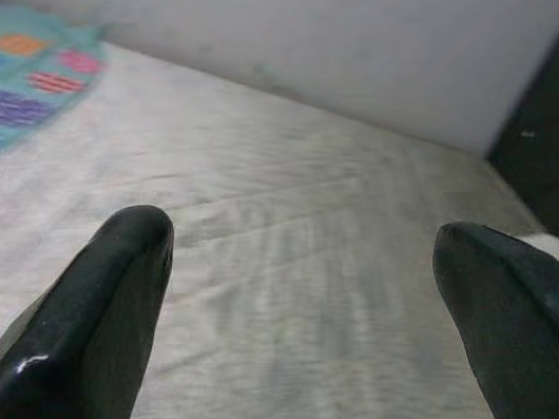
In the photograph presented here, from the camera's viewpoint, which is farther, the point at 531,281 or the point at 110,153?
the point at 110,153

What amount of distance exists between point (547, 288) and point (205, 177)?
0.797m

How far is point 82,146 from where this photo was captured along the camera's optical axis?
807mm

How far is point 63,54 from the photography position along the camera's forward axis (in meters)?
1.112

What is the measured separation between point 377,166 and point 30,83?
847mm

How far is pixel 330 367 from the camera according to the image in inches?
21.71

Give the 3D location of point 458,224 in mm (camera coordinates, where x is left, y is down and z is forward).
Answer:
(-40, 3, 95)

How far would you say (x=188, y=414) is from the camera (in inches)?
17.64

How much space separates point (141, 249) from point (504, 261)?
66mm

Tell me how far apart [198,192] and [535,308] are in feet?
2.461

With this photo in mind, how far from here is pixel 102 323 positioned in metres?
0.064

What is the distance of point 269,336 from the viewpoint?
564 mm

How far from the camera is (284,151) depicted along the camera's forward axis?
1.041 meters

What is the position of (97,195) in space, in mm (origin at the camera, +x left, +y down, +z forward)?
(297, -22, 699)

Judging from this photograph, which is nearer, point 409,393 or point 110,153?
point 409,393

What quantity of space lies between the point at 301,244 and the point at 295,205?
123mm

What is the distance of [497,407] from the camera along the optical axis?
0.078 meters

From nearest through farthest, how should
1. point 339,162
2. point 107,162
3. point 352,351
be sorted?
point 352,351
point 107,162
point 339,162

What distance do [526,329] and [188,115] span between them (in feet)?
3.425

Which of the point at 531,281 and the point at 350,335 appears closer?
the point at 531,281

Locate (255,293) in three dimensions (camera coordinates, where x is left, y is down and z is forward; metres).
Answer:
(0.034, 0.122, 0.620)

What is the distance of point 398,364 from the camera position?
1.933ft

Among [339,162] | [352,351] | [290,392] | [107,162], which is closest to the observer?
[290,392]
